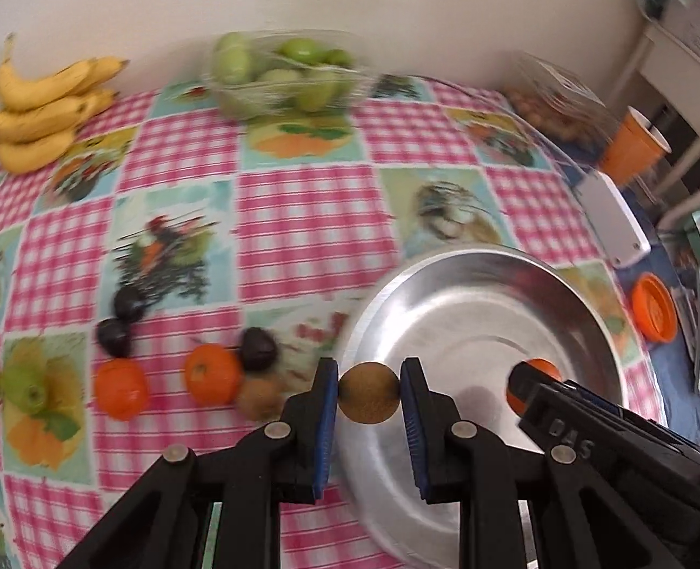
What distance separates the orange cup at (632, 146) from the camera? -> It's 30.1 centimetres away.
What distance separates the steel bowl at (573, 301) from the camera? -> It's 22.6 centimetres away.
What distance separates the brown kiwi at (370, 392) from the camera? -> It's 12.0 centimetres away.
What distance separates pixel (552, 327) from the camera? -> It's 23.8 centimetres away.
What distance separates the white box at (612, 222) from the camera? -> It's 28.8 centimetres away.
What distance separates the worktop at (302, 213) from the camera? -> It's 26.3 centimetres away.
